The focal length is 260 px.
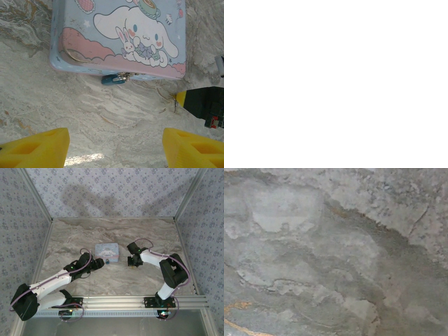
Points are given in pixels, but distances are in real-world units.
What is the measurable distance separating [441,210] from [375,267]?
27mm

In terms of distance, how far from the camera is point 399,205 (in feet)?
0.264

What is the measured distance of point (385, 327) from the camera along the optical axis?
8.6 cm

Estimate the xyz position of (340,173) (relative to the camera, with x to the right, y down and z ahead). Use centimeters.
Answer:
(0.1, -2.4, 8.3)

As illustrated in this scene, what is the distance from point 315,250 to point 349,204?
1.9 cm

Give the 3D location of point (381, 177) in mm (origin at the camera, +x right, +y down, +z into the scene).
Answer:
(14, -23, 81)

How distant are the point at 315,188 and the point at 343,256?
0.023 meters

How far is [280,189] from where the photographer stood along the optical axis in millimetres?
87

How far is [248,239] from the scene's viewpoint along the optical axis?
0.091m

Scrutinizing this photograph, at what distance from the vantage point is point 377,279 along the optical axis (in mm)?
84

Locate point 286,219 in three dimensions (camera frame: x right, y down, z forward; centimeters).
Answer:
(-1.6, -1.1, 8.8)

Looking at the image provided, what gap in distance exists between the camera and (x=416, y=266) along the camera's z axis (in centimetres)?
8.1

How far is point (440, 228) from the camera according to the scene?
0.258 feet

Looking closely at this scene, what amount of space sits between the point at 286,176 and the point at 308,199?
0.40 inches

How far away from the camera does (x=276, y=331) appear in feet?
0.307

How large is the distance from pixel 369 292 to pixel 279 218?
3.9cm

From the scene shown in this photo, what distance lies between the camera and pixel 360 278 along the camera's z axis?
0.279 ft

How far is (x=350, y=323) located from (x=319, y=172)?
0.167ft
